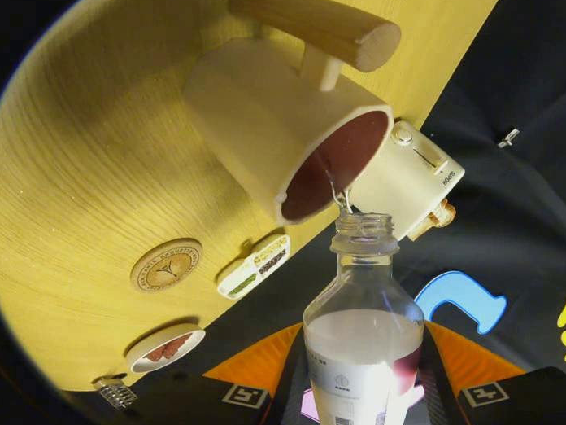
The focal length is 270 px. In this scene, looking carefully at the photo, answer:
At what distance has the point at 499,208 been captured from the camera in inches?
28.81

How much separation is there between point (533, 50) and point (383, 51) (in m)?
1.058

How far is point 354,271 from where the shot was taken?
11.3 centimetres

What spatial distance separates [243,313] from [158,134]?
0.634 metres

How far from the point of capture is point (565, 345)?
0.444 meters

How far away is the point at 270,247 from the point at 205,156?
241 mm

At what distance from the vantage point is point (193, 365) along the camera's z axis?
2.024ft

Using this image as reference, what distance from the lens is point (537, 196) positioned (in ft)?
2.373

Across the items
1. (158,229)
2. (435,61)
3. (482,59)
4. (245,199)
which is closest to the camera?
(158,229)

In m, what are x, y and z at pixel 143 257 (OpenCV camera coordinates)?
(-0.132, 0.044, 0.217)

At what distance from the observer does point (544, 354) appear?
0.464 meters

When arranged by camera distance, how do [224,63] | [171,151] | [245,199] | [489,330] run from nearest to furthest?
1. [224,63]
2. [171,151]
3. [245,199]
4. [489,330]

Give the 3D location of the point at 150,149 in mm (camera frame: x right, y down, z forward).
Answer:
(-92, -45, 157)

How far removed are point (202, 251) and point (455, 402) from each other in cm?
28.6

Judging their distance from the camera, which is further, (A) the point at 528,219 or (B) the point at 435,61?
(A) the point at 528,219

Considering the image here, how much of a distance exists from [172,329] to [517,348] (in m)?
0.985

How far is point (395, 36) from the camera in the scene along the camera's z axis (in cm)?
6.2

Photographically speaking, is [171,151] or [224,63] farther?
[171,151]

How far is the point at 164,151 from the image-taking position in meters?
0.168

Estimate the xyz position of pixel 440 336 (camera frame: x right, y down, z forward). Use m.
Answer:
(0.070, 0.070, 0.099)

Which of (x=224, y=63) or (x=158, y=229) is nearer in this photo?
(x=224, y=63)

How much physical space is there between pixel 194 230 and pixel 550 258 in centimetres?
115.0

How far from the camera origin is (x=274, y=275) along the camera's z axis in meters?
0.711
